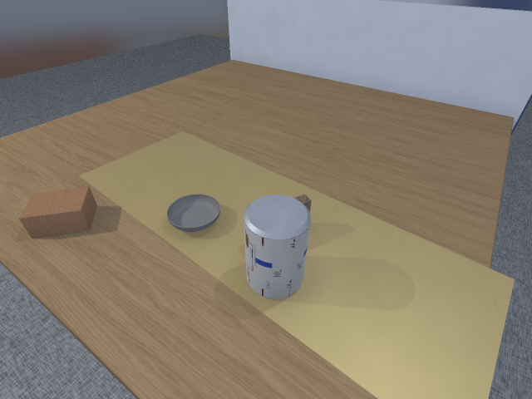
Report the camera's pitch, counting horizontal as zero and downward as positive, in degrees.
38 deg
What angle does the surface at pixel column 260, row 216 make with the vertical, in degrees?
90 deg
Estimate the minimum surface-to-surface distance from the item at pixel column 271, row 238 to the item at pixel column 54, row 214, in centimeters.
25 cm
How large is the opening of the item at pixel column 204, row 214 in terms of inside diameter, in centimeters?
8 cm
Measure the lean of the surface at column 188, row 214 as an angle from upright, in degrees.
90 deg
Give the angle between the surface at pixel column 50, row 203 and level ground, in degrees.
0 deg
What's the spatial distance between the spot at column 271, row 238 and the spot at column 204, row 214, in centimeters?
21 cm
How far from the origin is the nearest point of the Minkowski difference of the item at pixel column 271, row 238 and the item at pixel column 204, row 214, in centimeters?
9 cm
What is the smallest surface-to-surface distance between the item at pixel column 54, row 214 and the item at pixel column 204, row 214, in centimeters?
12 cm
